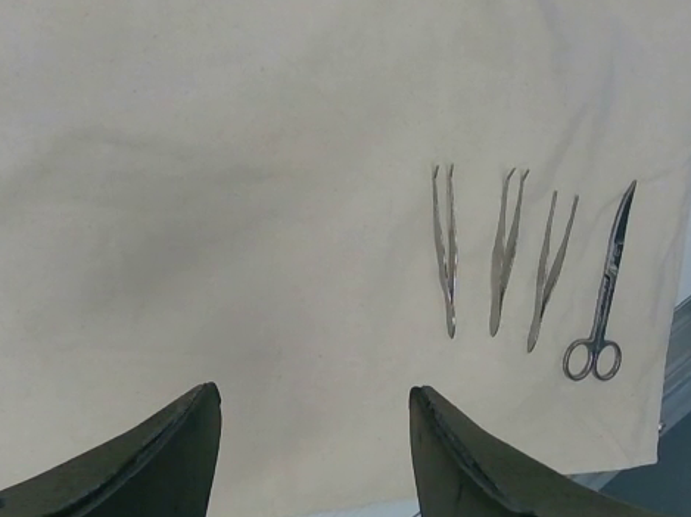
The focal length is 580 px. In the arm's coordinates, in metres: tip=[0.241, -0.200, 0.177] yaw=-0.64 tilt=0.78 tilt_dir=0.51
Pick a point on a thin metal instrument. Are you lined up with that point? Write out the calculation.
Thin metal instrument: at (547, 282)
Spot straight below the gripper: (211, 308)
Offset right in the picture ≈ 0.212 m
Offset up in the picture ≈ 0.007 m
Picture right, in the arm's axes = (cos(yaw), sin(yaw)) = (cos(-0.64), sin(-0.64)) = (0.802, -0.597)
Picture up, in the arm's axes = (-sin(yaw), cos(yaw)) = (0.597, 0.802)
Move = offset right * picture right + offset up * picture up = 0.212 * (0.802, -0.597) + 0.007 * (0.597, 0.802) = (0.174, -0.121) m
New position = tip + move = (0.241, -0.200) + (0.174, -0.121) = (0.415, -0.321) m
Length of the move = sqrt(0.174^2 + (-0.121)^2) = 0.212 m
Lined up (within 0.02 m)? 0.212 >= 0.02, so no
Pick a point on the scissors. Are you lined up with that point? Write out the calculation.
Scissors: at (595, 343)
Spot straight below the gripper: (211, 308)
Offset right in the picture ≈ 0.260 m
Offset up in the picture ≈ -0.038 m
Picture right, in the arm's axes = (cos(yaw), sin(yaw)) = (cos(-0.64), sin(-0.64)) = (0.802, -0.597)
Picture up, in the arm's axes = (-sin(yaw), cos(yaw)) = (0.597, 0.802)
Move = offset right * picture right + offset up * picture up = 0.260 * (0.802, -0.597) + (-0.038) * (0.597, 0.802) = (0.186, -0.186) m
New position = tip + move = (0.241, -0.200) + (0.186, -0.186) = (0.427, -0.386) m
Length of the move = sqrt(0.186^2 + (-0.186)^2) = 0.263 m
Lined up (within 0.02 m)? 0.263 >= 0.02, so no
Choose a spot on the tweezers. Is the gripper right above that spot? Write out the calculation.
Tweezers: at (445, 248)
Spot straight below the gripper: (211, 308)
Offset right in the picture ≈ 0.135 m
Offset up in the picture ≈ 0.028 m
Picture right, in the arm's axes = (cos(yaw), sin(yaw)) = (cos(-0.64), sin(-0.64)) = (0.802, -0.597)
Picture up, in the arm's axes = (-sin(yaw), cos(yaw)) = (0.597, 0.802)
Move = offset right * picture right + offset up * picture up = 0.135 * (0.802, -0.597) + 0.028 * (0.597, 0.802) = (0.125, -0.058) m
New position = tip + move = (0.241, -0.200) + (0.125, -0.058) = (0.366, -0.258) m
Length of the move = sqrt(0.125^2 + (-0.058)^2) = 0.138 m
Lined up (within 0.02 m)? 0.138 >= 0.02, so no
